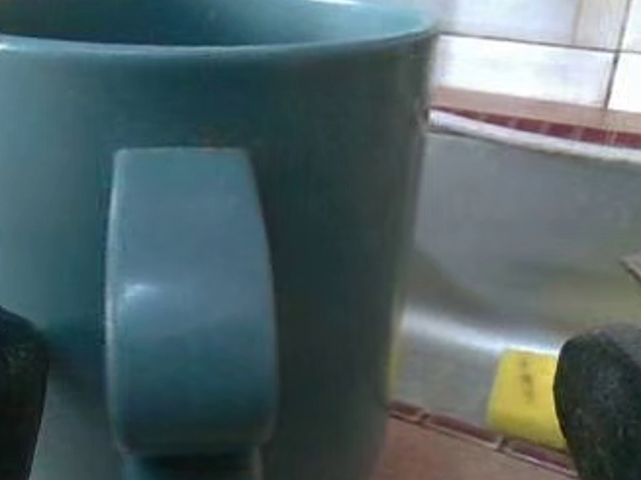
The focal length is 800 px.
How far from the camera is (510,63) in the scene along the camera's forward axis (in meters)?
0.57

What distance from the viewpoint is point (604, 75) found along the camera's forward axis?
54.3cm

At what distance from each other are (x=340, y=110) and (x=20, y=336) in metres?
0.05

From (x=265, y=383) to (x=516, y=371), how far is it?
0.43 metres

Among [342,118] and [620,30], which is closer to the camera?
[342,118]

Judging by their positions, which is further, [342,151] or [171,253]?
[342,151]

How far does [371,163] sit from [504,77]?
19.35 inches

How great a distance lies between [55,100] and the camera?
87mm

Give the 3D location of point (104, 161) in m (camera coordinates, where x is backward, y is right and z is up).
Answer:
(-0.088, -0.024, 0.009)

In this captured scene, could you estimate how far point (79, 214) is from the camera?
0.299 feet

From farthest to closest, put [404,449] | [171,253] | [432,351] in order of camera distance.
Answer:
[432,351] → [404,449] → [171,253]

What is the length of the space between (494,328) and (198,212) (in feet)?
1.53

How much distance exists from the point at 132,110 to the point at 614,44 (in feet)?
1.66

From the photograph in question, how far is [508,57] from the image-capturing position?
56.6 centimetres

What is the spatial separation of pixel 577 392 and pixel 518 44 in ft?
1.63

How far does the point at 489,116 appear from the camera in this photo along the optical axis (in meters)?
0.51

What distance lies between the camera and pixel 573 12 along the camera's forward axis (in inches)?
21.26

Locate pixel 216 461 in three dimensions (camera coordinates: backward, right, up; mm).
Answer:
(-79, -11, -23)

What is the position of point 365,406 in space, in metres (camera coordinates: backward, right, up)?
(-0.126, 0.007, -0.027)

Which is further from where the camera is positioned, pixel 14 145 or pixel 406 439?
pixel 406 439

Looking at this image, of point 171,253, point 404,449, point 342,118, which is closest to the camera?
point 171,253

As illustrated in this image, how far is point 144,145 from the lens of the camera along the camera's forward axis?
87mm

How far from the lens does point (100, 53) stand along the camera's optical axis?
3.33 inches
